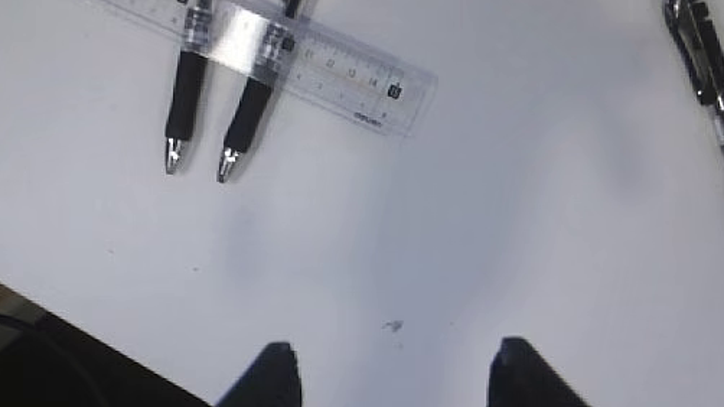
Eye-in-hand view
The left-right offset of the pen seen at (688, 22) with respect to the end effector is 125 mm right.
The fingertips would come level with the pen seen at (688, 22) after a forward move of 190 mm.
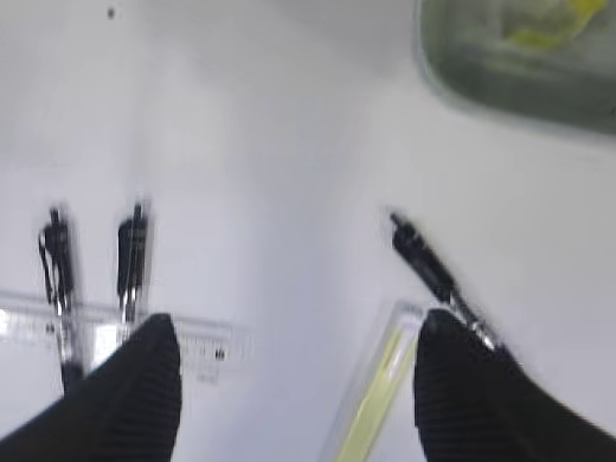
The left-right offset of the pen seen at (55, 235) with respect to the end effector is 133 mm left.
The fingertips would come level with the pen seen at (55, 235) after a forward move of 204 mm.
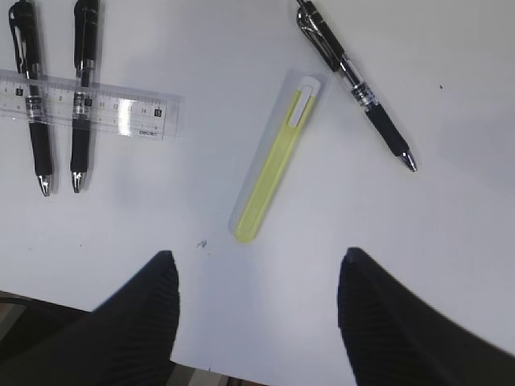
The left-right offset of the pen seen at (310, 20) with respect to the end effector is 41 mm right.
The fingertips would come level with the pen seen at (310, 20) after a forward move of 190 mm.
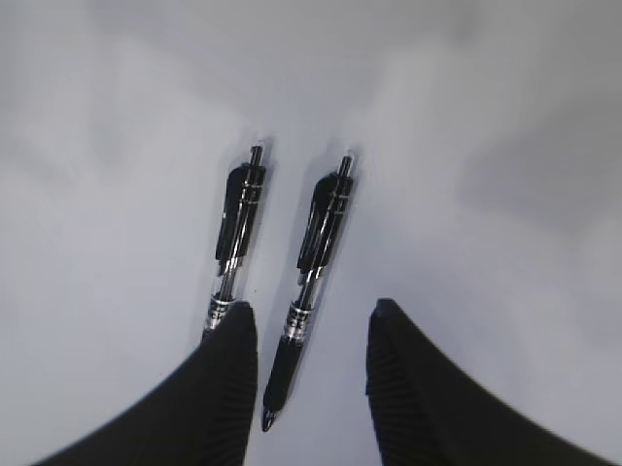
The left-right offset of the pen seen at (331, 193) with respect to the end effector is 12 mm right.
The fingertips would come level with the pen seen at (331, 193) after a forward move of 94 mm.
